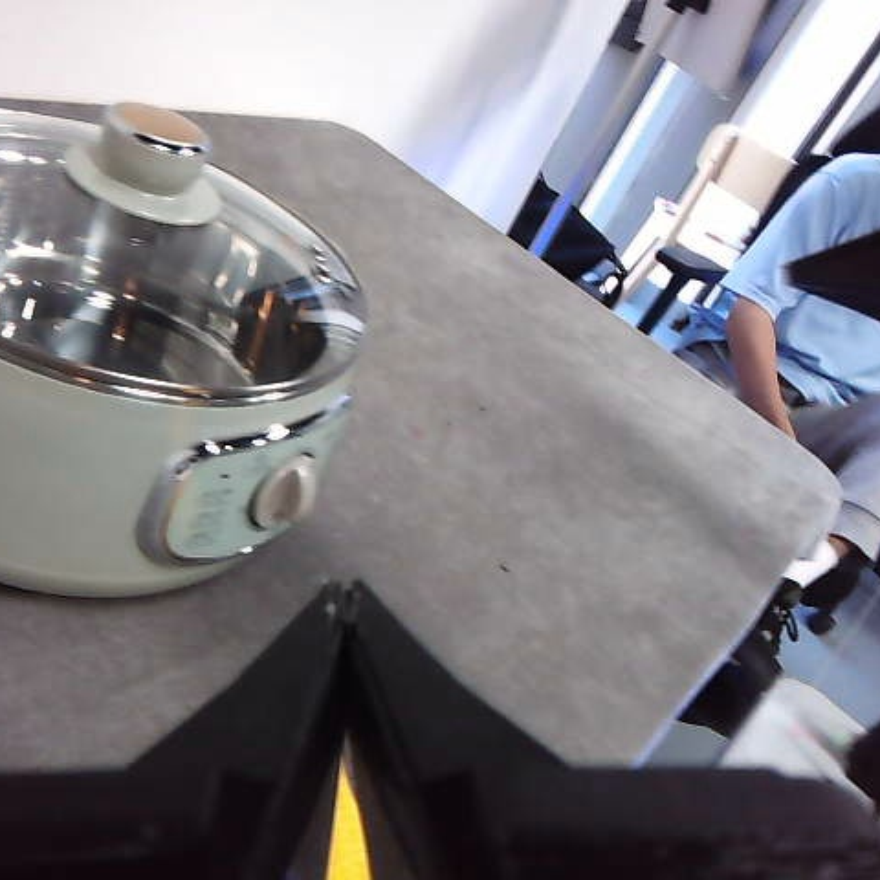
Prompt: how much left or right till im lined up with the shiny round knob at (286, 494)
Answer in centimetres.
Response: left: 2.5 centimetres

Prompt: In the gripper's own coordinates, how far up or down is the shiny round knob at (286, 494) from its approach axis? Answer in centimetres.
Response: down: 8.1 centimetres

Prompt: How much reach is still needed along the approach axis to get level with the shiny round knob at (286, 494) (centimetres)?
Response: 22.6 centimetres

